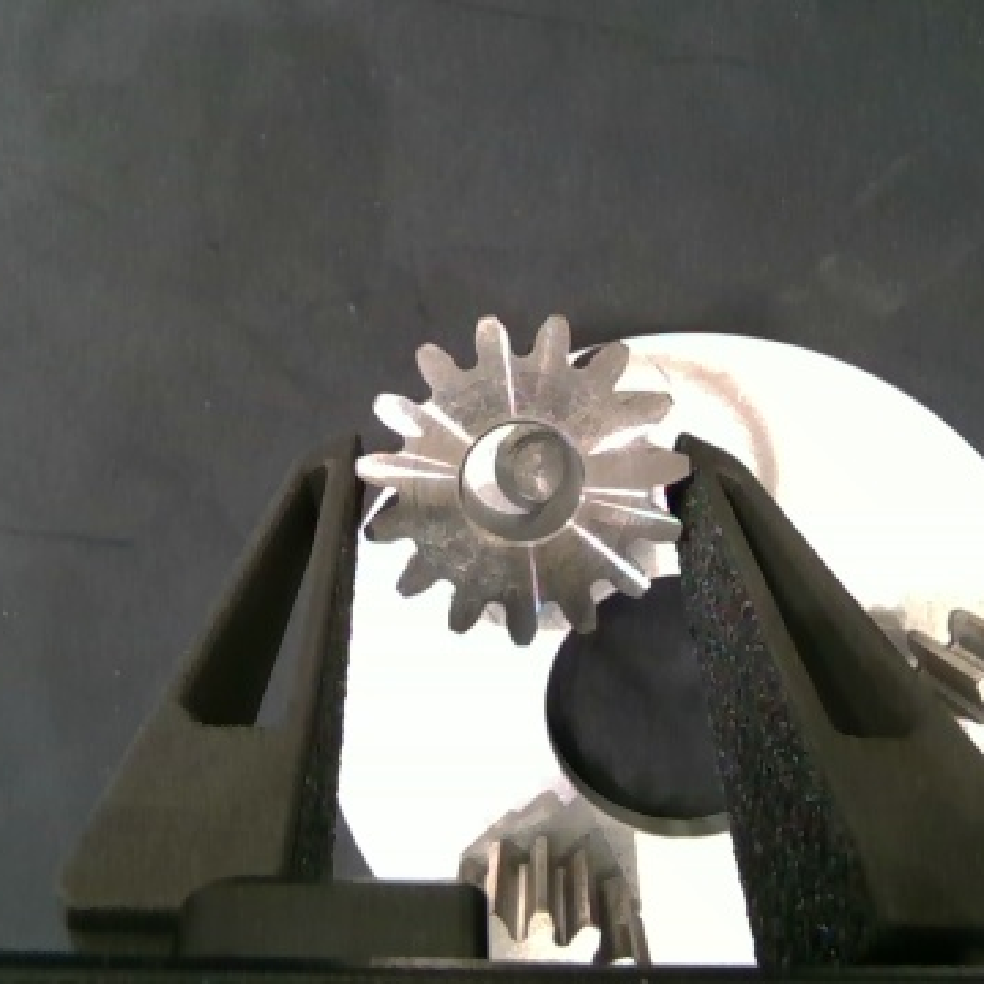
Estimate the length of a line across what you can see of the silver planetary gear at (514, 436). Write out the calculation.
Actual span: about 3.7 cm
Endpoints: (490, 317), (550, 606)
Span in pixels = sqrt((550 - 490)^2 + (606 - 317)^2) = 295 px
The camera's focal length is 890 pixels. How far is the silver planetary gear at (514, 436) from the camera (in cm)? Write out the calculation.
Depth = focal length * actual span / span in pixels = 890 * 3.7 / 295 = 11.2 cm
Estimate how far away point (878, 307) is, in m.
0.161
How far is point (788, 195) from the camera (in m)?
0.161
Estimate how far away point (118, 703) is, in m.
0.184
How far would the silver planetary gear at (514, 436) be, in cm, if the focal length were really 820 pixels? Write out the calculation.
Depth = focal length * actual span / span in pixels = 820 * 3.7 / 295 = 10.3 cm
